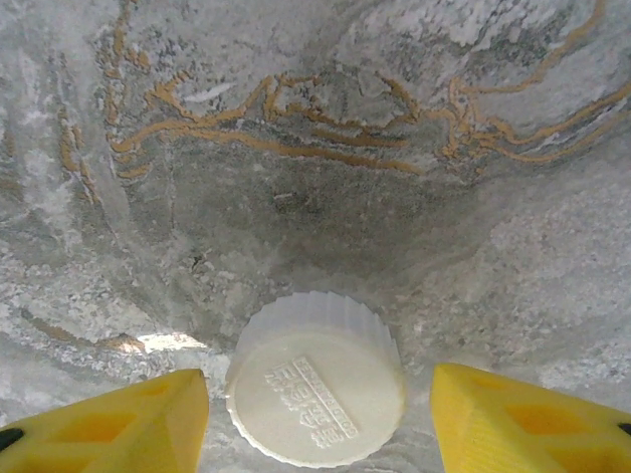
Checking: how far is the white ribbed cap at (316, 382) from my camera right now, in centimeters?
Depth: 8.5 centimeters.
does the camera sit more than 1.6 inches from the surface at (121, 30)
Yep.
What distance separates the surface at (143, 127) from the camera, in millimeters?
It's roughly 84 millimeters from the lens.
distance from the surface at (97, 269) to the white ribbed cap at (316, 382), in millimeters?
Best guess: 60 millimeters.
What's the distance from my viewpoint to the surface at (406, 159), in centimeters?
Somewhere near 8.3 centimeters.
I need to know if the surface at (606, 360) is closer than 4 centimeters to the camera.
Nope.
